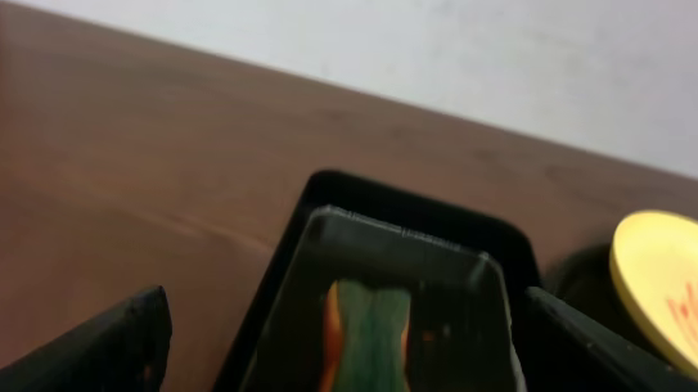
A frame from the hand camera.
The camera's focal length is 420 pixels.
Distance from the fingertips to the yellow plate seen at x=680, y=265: 0.426 m.
